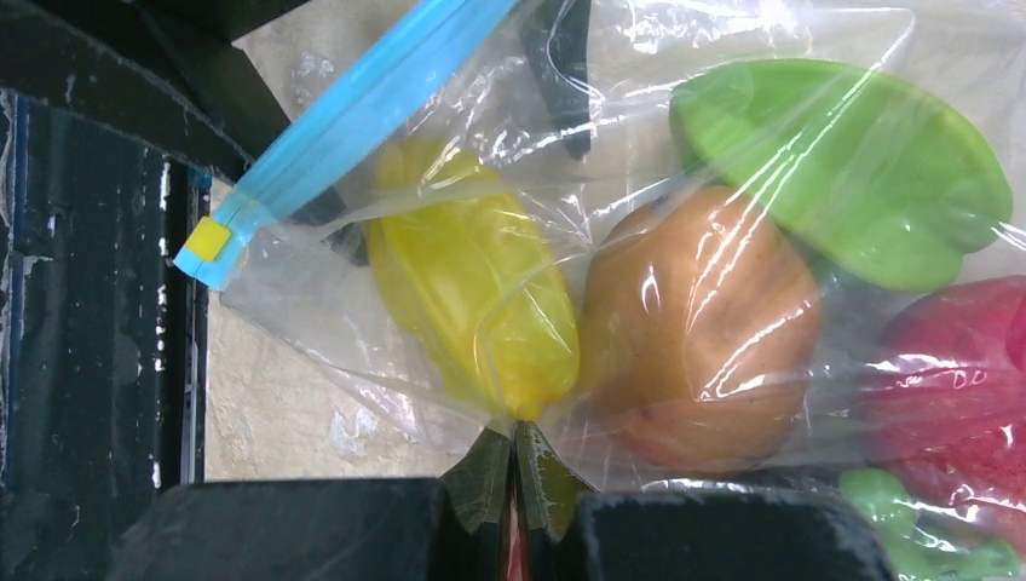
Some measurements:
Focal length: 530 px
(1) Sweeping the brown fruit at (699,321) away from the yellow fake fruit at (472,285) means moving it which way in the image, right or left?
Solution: right
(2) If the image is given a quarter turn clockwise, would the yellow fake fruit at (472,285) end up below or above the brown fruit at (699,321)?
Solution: above
